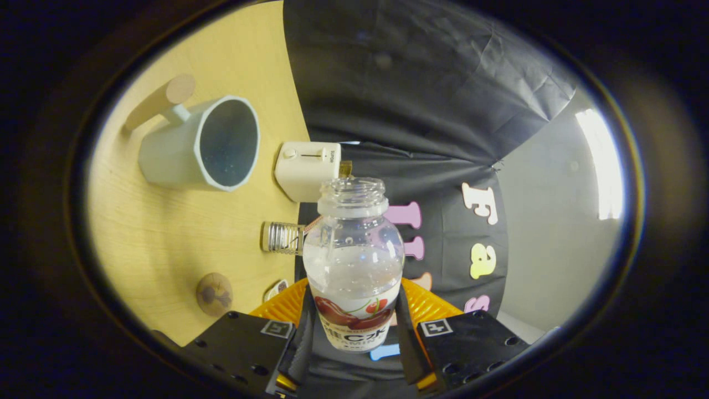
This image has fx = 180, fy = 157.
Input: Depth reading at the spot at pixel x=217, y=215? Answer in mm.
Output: 222 millimetres
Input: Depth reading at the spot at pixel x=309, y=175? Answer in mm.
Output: 454 millimetres
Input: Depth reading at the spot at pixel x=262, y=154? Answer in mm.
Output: 377 millimetres
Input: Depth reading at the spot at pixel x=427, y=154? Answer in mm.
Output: 1221 millimetres
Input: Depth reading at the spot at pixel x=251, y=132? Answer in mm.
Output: 136 millimetres
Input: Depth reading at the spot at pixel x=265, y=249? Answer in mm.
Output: 380 millimetres
